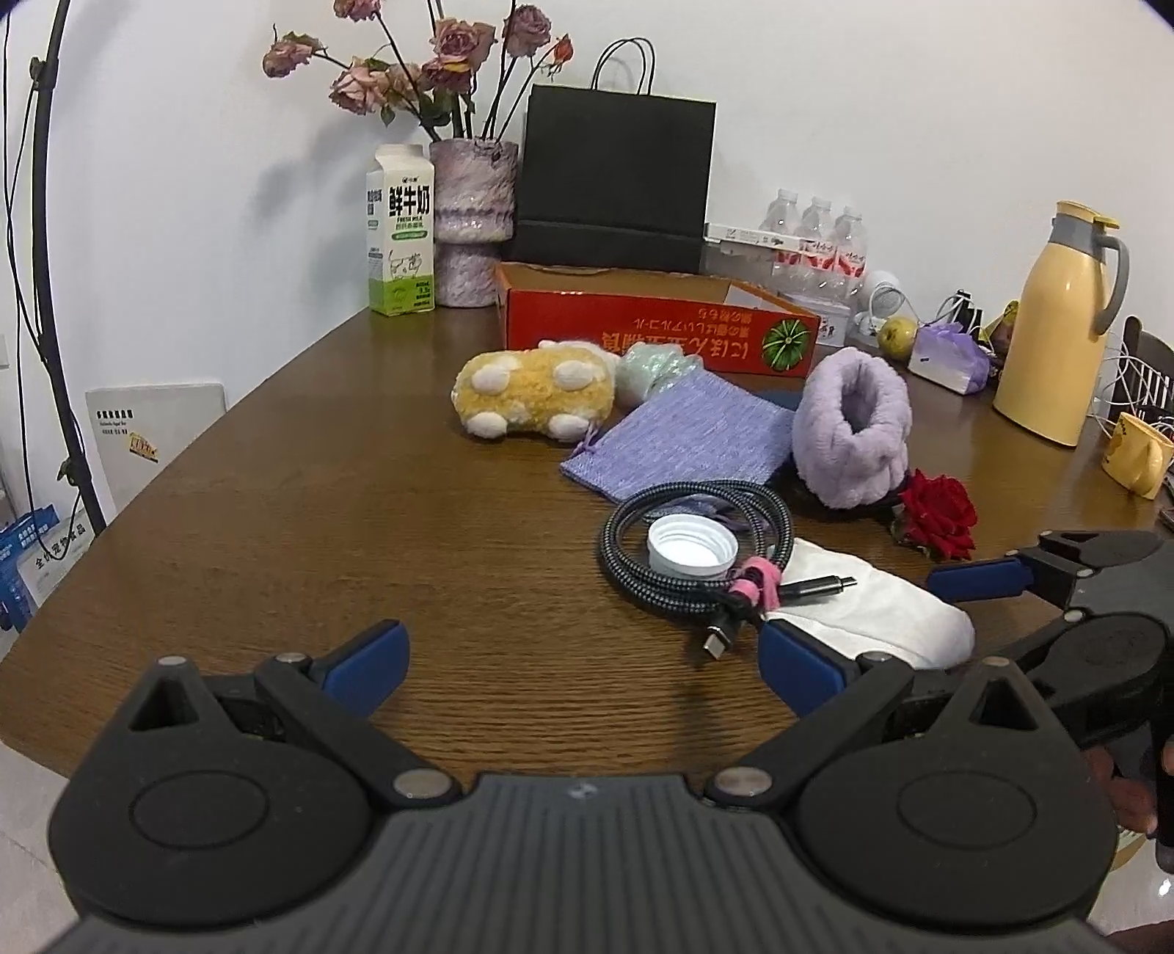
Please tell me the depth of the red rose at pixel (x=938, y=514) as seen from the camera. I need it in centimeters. 26.6 cm.
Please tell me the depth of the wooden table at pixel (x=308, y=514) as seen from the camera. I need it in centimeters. 26.3 cm.
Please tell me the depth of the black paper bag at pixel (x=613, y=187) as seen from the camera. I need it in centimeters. 65.0 cm.
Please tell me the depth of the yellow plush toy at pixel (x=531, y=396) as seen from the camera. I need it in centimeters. 33.3 cm.
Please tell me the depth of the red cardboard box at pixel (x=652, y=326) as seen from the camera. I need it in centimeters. 49.6 cm.
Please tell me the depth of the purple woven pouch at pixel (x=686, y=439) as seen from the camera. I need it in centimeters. 33.6 cm.
